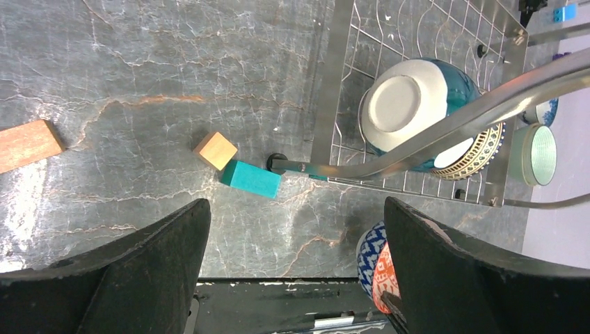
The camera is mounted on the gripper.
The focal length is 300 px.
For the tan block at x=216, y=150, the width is 0.028 metres.
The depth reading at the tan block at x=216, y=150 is 0.261 metres.
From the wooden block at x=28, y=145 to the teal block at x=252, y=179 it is 0.161 metres.
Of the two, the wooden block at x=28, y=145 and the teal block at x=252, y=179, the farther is the teal block.
